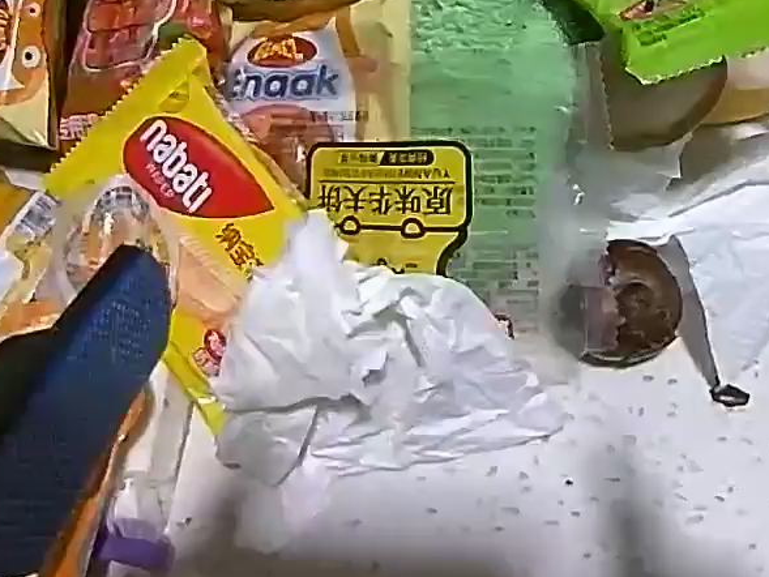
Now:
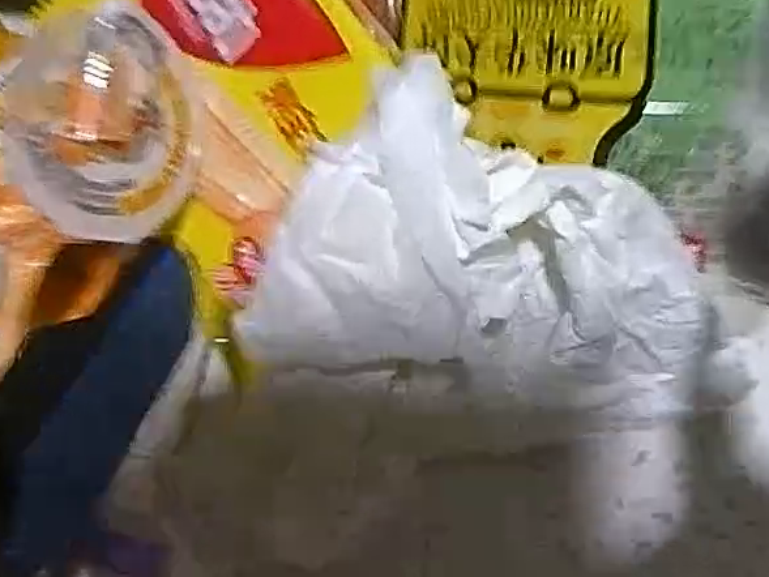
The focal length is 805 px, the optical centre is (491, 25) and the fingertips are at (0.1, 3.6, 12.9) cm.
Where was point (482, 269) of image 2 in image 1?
[361, 340]
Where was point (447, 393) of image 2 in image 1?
[352, 425]
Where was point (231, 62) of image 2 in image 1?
[195, 212]
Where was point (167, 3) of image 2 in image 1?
[148, 173]
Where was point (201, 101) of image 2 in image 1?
[177, 240]
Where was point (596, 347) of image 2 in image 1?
[443, 390]
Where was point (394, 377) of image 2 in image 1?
[316, 414]
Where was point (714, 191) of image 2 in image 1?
[519, 285]
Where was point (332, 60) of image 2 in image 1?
[262, 212]
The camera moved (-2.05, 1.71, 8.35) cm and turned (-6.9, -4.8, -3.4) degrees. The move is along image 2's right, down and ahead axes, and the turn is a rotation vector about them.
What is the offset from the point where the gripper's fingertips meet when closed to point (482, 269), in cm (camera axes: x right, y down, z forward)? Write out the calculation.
Same point in image 1: (361, 340)
Lens distortion: too large to triangulate
Depth ≈ 12.7 cm
Right of the camera ≈ -0.2 cm
Down from the camera ≈ 4.0 cm
Offset = (right, down, depth) − fingertips = (-0.2, 4.0, 12.7) − (0.1, 3.6, 12.9) = (-0.3, 0.4, -0.2) cm
Between the fingers? yes
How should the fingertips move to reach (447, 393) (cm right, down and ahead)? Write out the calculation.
Same point in image 1: (352, 425)
Lens distortion: too large to triangulate
Depth ≈ 14.8 cm
Right of the camera ≈ -0.9 cm
Down from the camera ≈ 7.3 cm
Offset = (right, down, depth) − fingertips = (-0.9, 7.3, 14.8) − (0.1, 3.6, 12.9) = (-1.0, 3.7, 1.9) cm
Between the fingers? no
